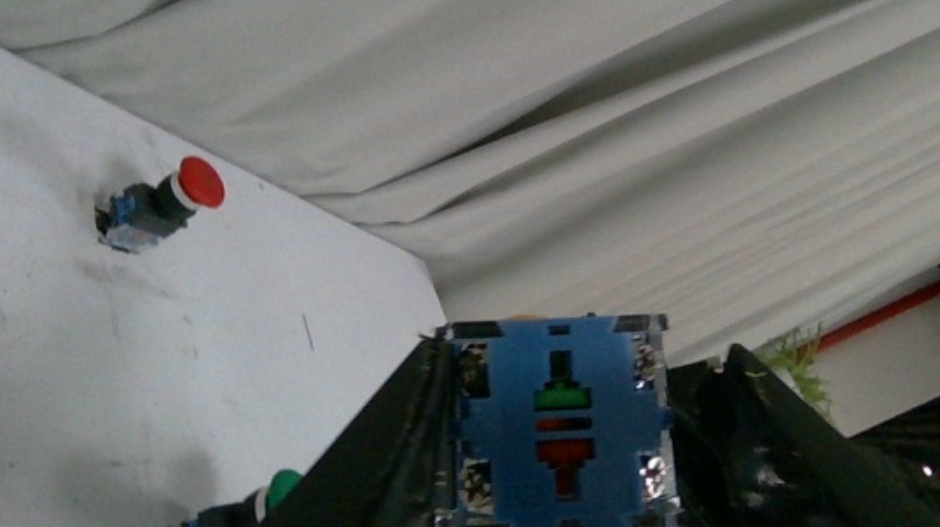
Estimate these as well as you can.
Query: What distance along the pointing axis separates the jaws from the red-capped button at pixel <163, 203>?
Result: The red-capped button at pixel <163, 203> lies ahead of the gripper tips, along the gripper axis, by 12.1 inches.
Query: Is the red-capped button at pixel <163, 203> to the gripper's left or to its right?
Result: For alignment with the red-capped button at pixel <163, 203>, the direction of travel is left.
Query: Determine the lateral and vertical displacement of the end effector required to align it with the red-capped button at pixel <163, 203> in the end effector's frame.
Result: The alignment correction needed for the red-capped button at pixel <163, 203> in the gripper's frame is 9.2 inches to the left and 6.3 inches down.
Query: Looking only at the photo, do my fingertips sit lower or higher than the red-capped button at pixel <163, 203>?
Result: In the photo, the fingertips appear lower than the red-capped button at pixel <163, 203>.
